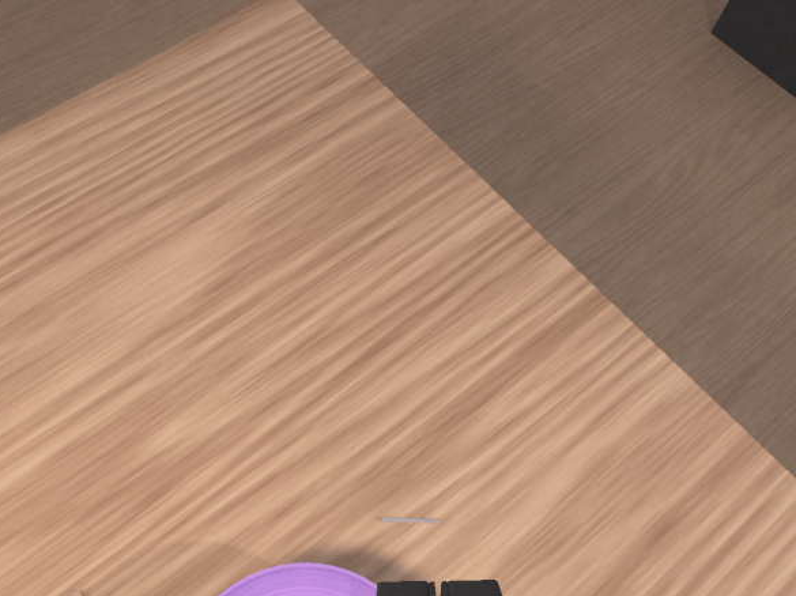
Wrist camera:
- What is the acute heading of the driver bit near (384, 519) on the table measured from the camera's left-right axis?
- 0°
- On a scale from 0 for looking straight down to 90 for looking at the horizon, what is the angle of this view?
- 29°
